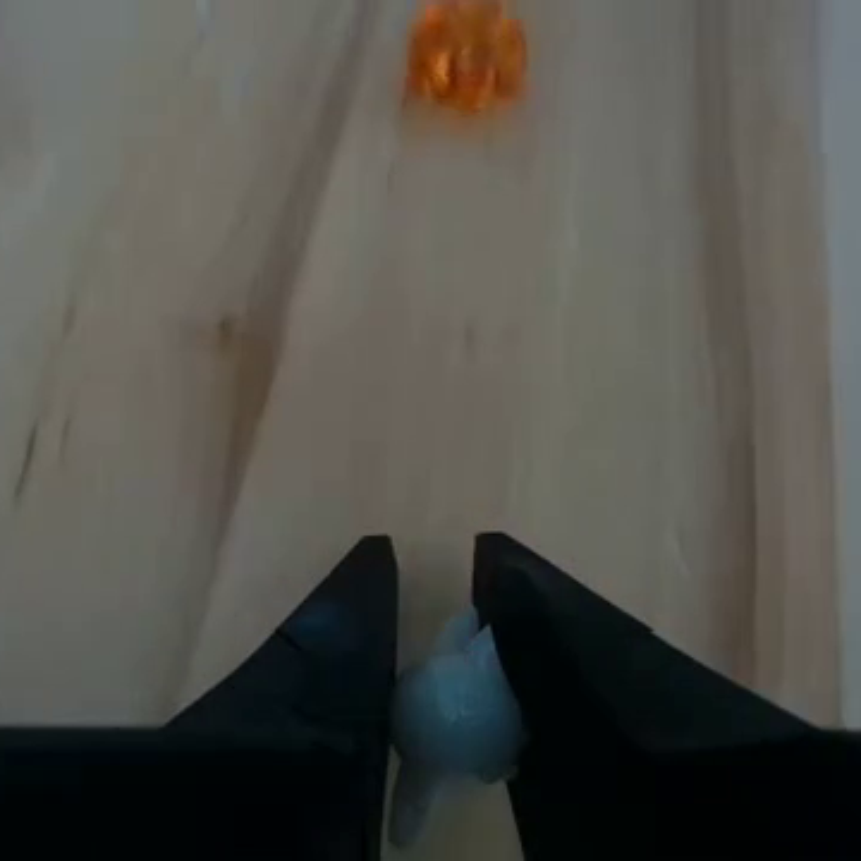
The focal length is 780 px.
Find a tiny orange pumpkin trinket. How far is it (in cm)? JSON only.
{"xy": [469, 56], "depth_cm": 14.6}
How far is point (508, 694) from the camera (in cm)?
8.4
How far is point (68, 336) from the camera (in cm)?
12.4
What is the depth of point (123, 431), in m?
0.119
